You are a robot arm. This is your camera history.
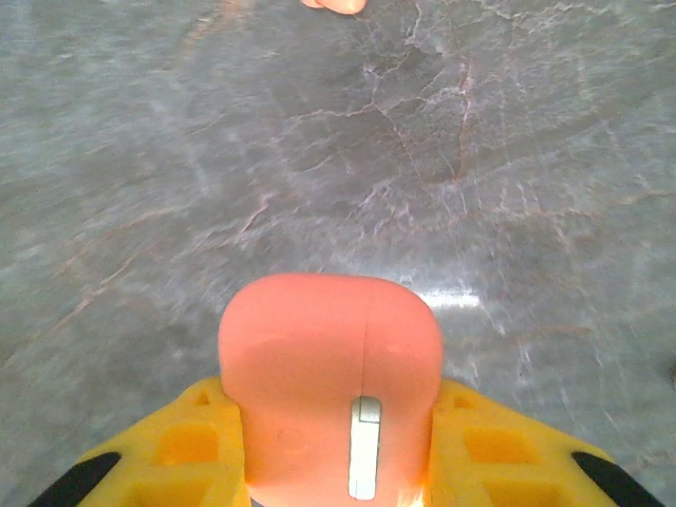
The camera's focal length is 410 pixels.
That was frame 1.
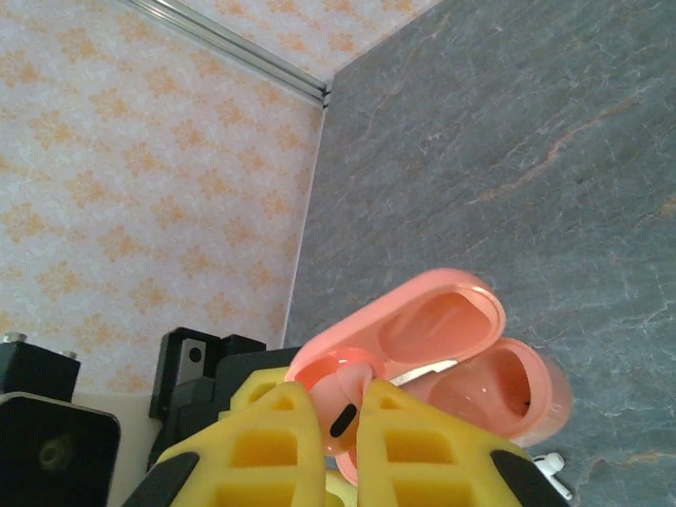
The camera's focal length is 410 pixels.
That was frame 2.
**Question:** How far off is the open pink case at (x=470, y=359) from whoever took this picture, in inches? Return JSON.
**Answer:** {"answer_in": 3.8}

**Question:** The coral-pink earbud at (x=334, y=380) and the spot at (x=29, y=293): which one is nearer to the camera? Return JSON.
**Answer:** {"answer": "coral-pink earbud at (x=334, y=380)"}

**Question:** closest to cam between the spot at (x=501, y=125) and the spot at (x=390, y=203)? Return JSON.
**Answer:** {"answer": "spot at (x=501, y=125)"}

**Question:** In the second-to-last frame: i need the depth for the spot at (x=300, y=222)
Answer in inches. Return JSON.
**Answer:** {"answer_in": 6.8}

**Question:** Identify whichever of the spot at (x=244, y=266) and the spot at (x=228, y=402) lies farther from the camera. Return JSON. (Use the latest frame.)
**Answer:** {"answer": "spot at (x=244, y=266)"}

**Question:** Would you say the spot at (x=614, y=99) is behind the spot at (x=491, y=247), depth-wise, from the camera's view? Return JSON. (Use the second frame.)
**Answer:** {"answer": false}

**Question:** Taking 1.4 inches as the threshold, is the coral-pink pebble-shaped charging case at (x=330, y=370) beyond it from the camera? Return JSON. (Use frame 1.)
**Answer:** {"answer": true}

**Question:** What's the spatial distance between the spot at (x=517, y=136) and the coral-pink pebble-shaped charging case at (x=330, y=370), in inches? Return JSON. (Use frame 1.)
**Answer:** {"answer_in": 4.6}

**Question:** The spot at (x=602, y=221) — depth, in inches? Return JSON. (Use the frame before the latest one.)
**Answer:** {"answer_in": 6.3}

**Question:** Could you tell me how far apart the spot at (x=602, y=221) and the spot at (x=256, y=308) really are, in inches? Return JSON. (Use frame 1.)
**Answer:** {"answer_in": 5.7}

